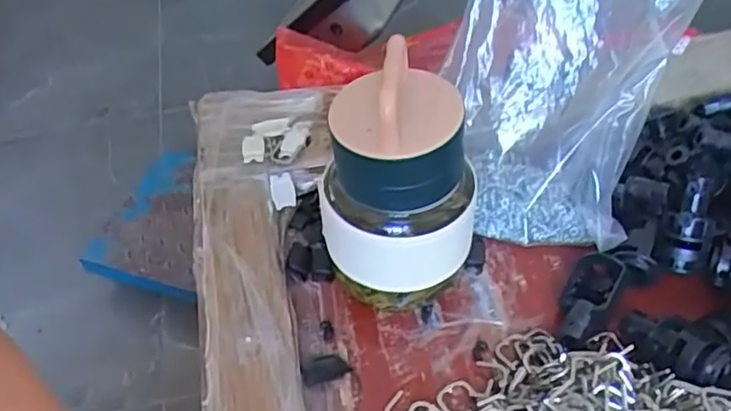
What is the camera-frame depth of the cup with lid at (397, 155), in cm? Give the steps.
Edges: (397, 34), (397, 309)
Actual span across the view: about 13.5 cm
Span in pixels = 309 - 34 = 275 px
Focal length: about 650 px
Distance = focal length * actual span / span in pixels = 650 * 13.5 / 275 = 31.9 cm
